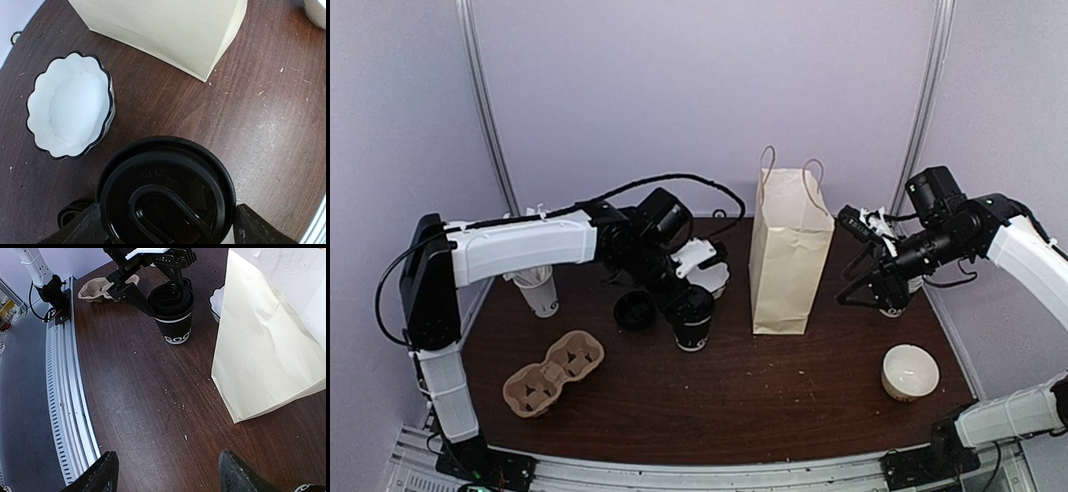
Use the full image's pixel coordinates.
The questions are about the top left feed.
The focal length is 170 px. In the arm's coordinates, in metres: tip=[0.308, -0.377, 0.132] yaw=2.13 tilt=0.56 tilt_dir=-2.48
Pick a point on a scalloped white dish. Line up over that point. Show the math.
Scalloped white dish: at (68, 114)
Going straight down, the gripper lands at: (169, 215)
Error right in the image ≈ -0.150 m
Error up in the image ≈ 0.085 m
Image right, in the arm's axes = (cos(yaw), sin(yaw)) = (cos(2.13), sin(2.13)) = (-0.531, 0.848)
Image up, in the arm's axes = (-sin(yaw), cos(yaw)) = (-0.848, -0.531)
Move = error right × image right + error up × image up = -0.150 × (-0.531, 0.848) + 0.085 × (-0.848, -0.531) = (0.008, -0.172) m
Target = tip + move = (0.308, -0.377) + (0.008, -0.172) = (0.316, -0.549) m
Length of the move = √(0.008² + (-0.172)²) = 0.172 m
Lined up to begin with (within 0.02 m)? 0.172 ≥ 0.02, so no
